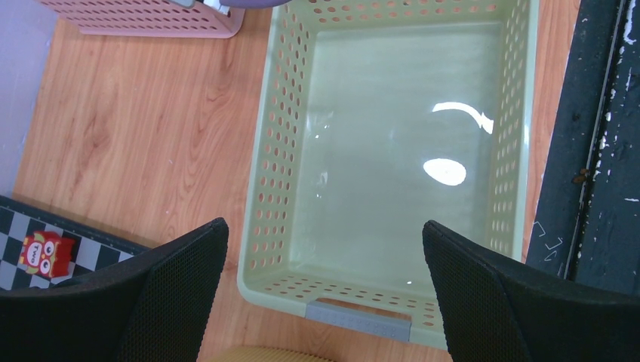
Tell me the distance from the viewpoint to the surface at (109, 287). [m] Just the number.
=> 0.071
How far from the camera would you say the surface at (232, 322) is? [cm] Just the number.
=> 36.4
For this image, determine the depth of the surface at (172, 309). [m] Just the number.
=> 0.097
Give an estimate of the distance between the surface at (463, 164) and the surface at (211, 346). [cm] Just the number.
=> 33.7
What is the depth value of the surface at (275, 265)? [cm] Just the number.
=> 32.6
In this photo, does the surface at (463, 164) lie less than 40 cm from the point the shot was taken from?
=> Yes.
